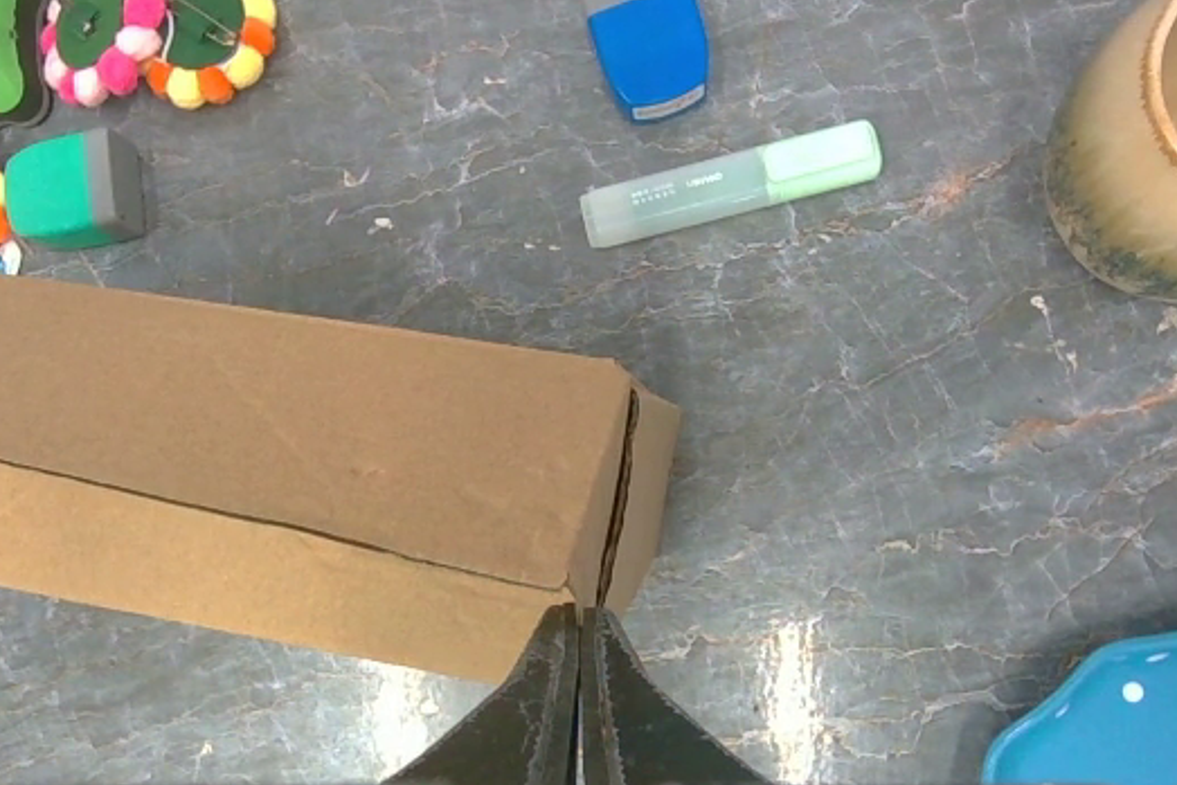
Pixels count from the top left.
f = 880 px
**Question:** Which word wrongly describes where the sunflower toy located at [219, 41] is relative to the tan mug, left or right?
**Answer:** right

**Question:** If fog creeps into the image from the top edge, which of the sunflower toy or the tan mug is swallowed first?
**Answer:** the sunflower toy

**Question:** To crop this photo so the sunflower toy stays in but the tan mug is cut off, which side should I trim from, left or right?
**Answer:** right

**Question:** With a dark bar growing down from the image's top, would the sunflower toy stay uncovered longer than the tan mug?
**Answer:** no

